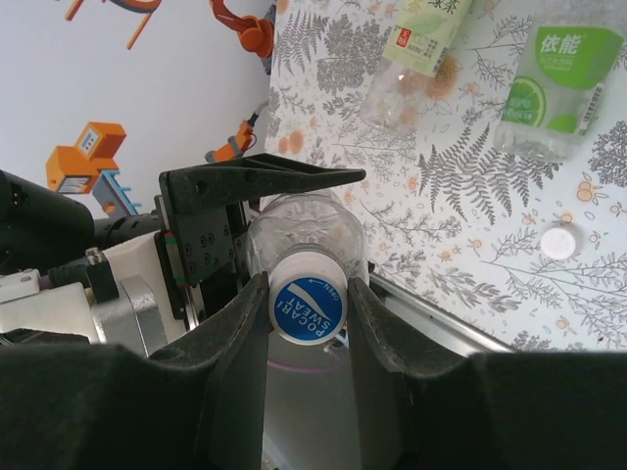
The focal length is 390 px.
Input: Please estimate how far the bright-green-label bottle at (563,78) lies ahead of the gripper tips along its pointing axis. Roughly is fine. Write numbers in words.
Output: seven inches
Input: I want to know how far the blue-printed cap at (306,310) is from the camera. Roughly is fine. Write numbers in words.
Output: five inches
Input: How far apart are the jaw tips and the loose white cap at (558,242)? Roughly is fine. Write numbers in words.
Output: eleven inches
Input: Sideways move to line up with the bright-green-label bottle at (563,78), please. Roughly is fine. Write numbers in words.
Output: seven inches right
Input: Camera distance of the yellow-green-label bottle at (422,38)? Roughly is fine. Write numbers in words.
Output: fifteen inches
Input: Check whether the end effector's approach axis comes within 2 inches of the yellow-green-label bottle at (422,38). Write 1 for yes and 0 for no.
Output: 0
